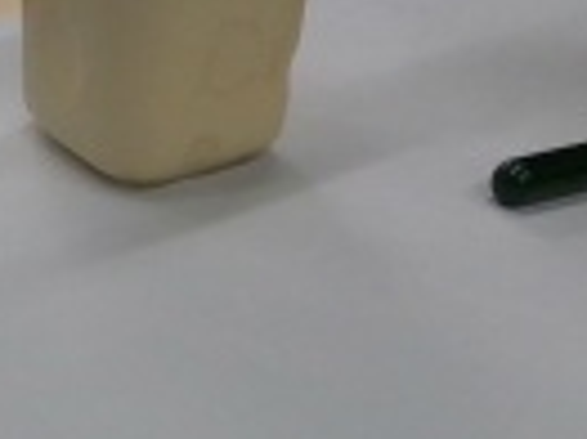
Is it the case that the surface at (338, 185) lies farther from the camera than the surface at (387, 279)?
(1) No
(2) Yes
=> (2) Yes
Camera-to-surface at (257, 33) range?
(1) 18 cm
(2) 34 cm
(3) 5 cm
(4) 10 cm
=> (2) 34 cm
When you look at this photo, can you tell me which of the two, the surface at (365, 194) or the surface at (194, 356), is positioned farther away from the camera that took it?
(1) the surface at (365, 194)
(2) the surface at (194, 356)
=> (1) the surface at (365, 194)
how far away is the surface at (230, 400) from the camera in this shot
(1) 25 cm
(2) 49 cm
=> (1) 25 cm
